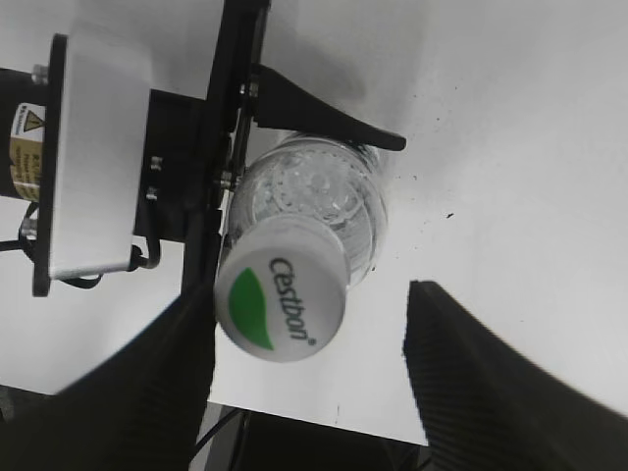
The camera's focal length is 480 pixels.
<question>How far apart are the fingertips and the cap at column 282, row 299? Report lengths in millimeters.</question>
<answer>Right now, the cap at column 282, row 299 is 12 millimeters from the gripper tips.</answer>
